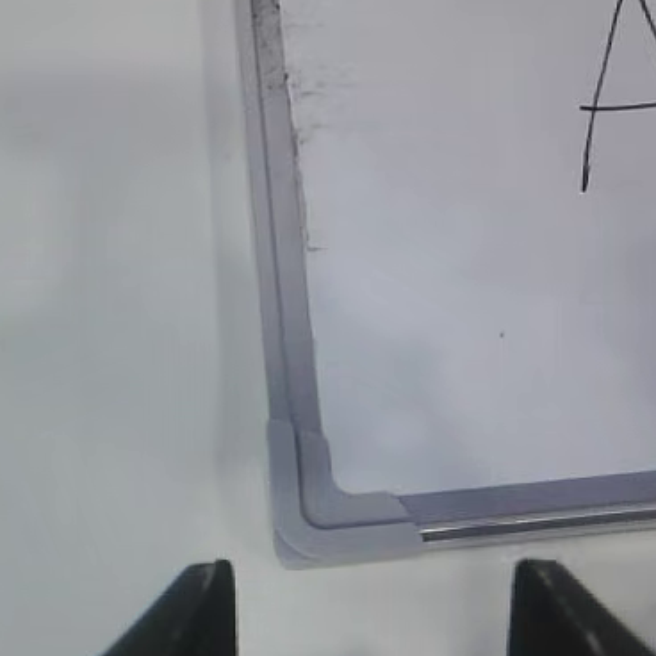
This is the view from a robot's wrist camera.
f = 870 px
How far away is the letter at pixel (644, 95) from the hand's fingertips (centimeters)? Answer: 28.7
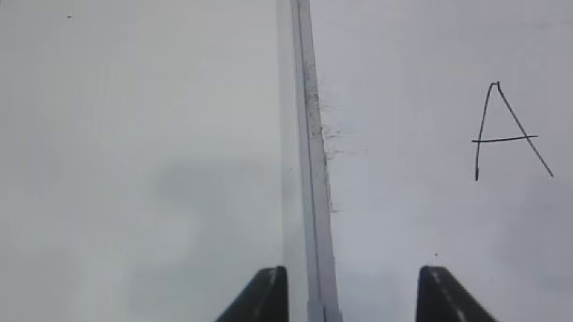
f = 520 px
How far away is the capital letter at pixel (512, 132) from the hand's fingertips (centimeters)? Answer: 31.0
